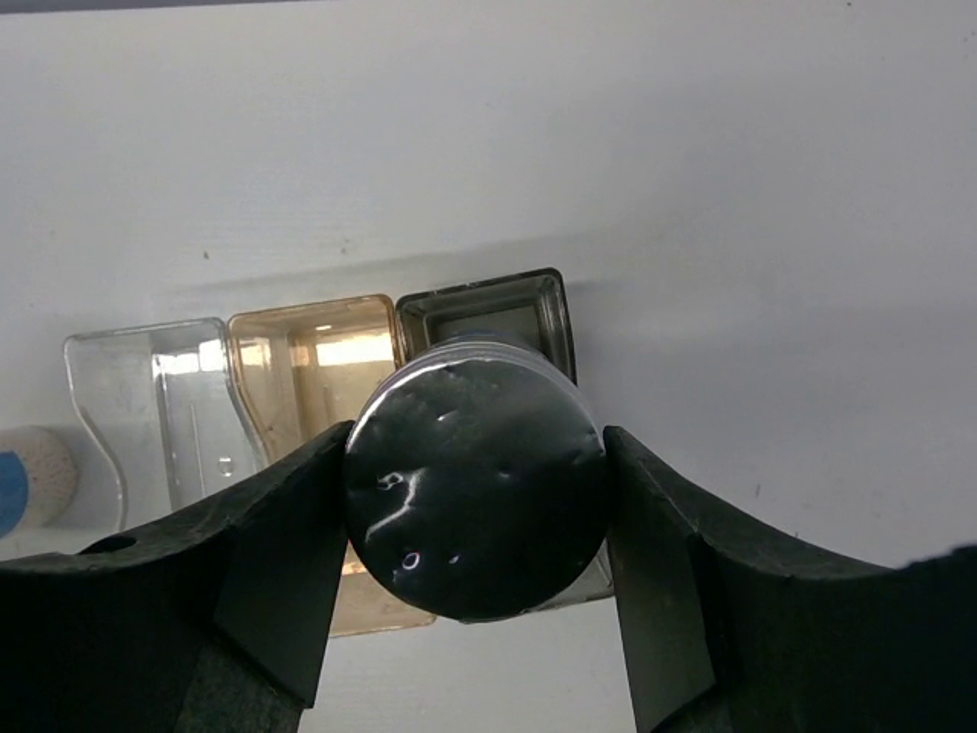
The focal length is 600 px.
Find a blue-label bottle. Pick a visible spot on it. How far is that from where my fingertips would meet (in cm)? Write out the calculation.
Where the fingertips would meet: pixel (479, 437), depth ≈ 14.9 cm
Blue-label bottle: pixel (43, 477), depth ≈ 32.1 cm
Ahead = object depth − fingertip depth = 32.1 − 14.9 = 17.2 cm
Right of the fingertips ≈ -24.3 cm
Down from the fingertips ≈ 4.3 cm
Distance = √(ahead² + right² + down²) = √(17.2² + (-24.3)² + 4.3²) = 30.1 cm
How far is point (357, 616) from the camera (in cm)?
31.9
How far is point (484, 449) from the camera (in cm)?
12.2
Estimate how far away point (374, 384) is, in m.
0.345
